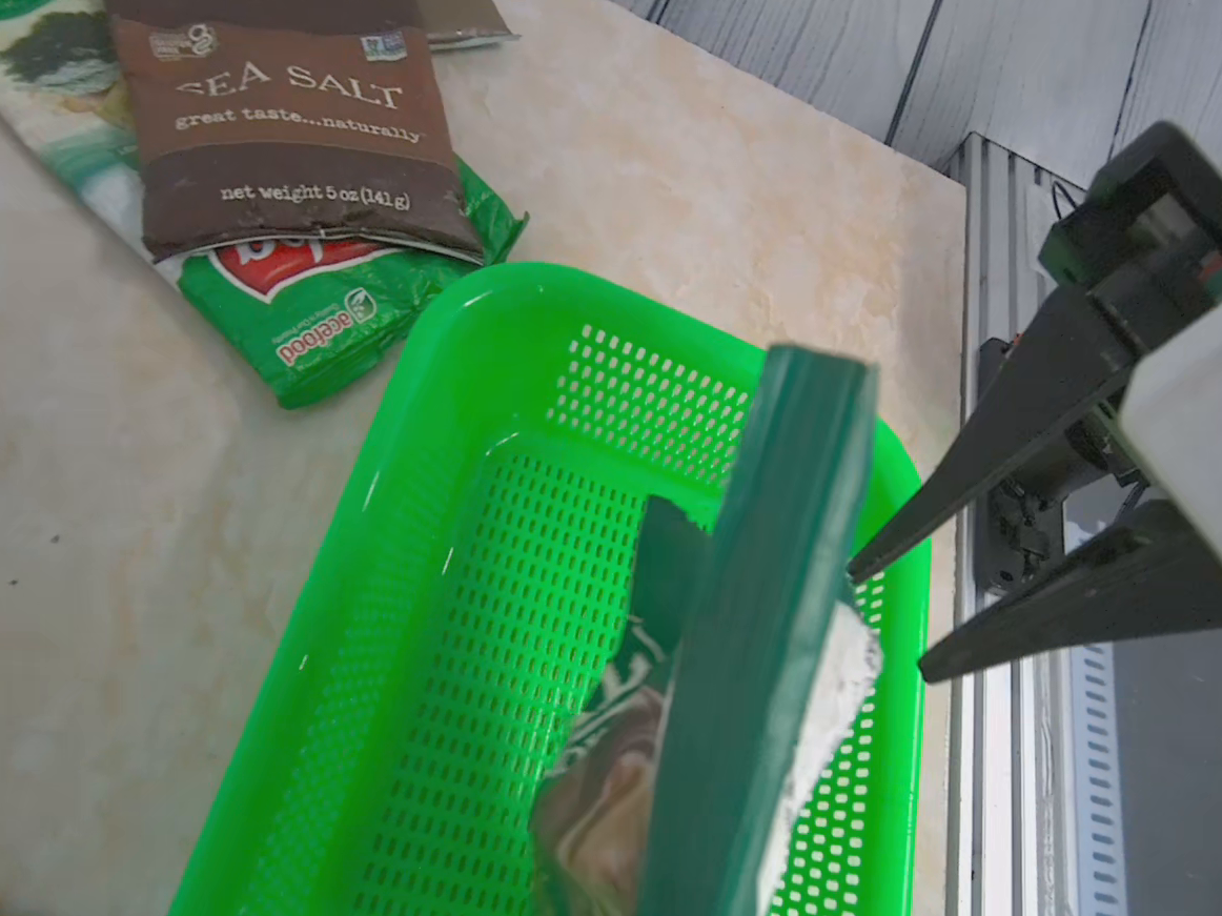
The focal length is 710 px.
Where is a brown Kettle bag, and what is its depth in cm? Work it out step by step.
Position in the image: (282, 70)
Endpoints: (129, 96), (428, 40)
Size in the image = √((428 − 129)² + (96 − 40)²) = 304 px
Real size ≈ 16.5 cm
Depth = focal length × real size ÷ size in the image = 710 × 16.5 ÷ 304 = 38.5 cm
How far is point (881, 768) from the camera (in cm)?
31.9
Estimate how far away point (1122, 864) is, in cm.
45.0
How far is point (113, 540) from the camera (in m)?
0.321
